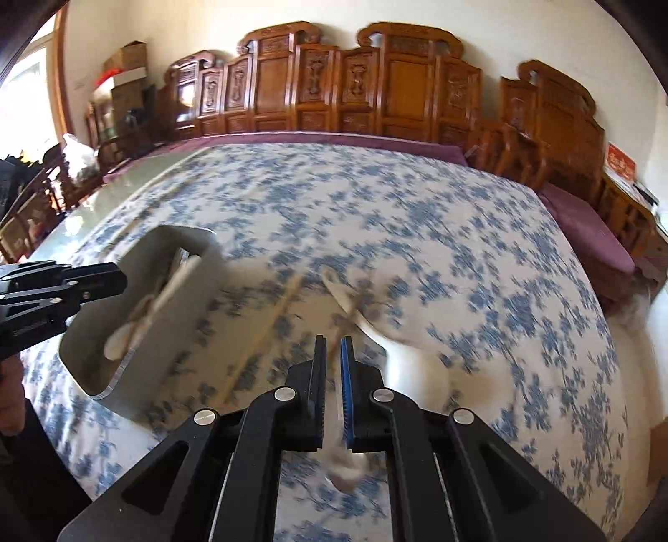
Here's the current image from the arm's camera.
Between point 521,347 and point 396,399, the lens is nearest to point 396,399.
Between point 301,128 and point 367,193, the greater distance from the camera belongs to point 301,128.
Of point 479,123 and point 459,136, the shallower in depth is point 479,123.
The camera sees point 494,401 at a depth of 17.3 centimeters.
